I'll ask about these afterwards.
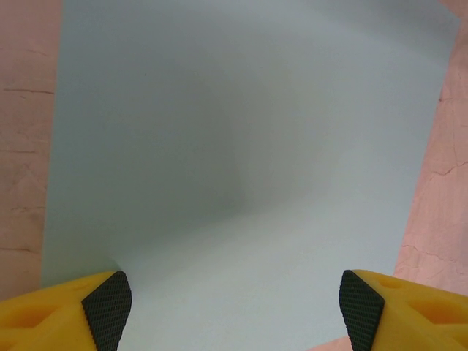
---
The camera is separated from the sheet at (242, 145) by 0.10 m.
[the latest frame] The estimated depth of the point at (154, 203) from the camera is 0.09 m.
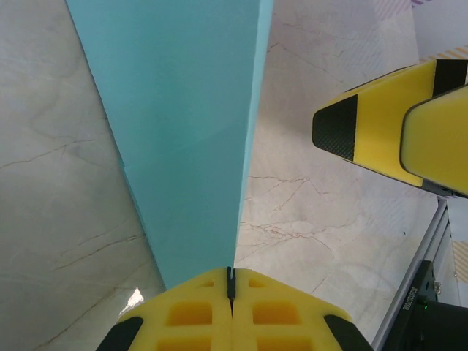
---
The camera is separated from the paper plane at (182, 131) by 0.10 m.
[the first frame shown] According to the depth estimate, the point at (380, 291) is 0.07 m from the camera.
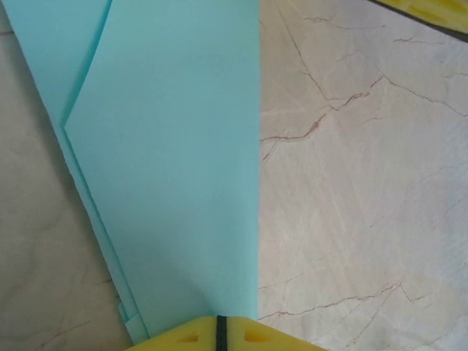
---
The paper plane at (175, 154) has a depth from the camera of 0.08 m.
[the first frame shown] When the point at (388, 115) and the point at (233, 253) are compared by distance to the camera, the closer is the point at (233, 253).
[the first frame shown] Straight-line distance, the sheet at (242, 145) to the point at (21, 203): 0.07 m.
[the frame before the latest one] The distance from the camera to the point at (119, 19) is 0.10 m.
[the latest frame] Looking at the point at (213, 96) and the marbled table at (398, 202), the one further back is the marbled table at (398, 202).
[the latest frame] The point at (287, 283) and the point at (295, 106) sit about 0.05 m from each other.
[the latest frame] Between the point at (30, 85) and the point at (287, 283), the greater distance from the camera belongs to the point at (287, 283).
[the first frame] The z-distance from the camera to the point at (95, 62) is 0.08 m.
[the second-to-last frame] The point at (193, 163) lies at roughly 0.11 m from the camera.
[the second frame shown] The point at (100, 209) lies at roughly 0.09 m from the camera.
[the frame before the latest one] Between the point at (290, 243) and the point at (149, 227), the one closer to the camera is the point at (149, 227).
